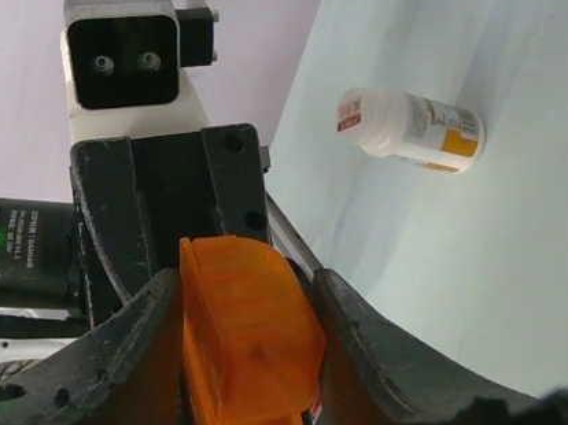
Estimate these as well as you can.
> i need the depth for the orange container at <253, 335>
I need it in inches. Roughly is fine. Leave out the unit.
5
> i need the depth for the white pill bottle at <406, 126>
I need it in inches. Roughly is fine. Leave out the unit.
16
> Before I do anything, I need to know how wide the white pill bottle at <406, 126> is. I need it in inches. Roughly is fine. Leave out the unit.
2
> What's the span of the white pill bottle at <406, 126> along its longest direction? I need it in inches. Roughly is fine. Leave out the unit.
4
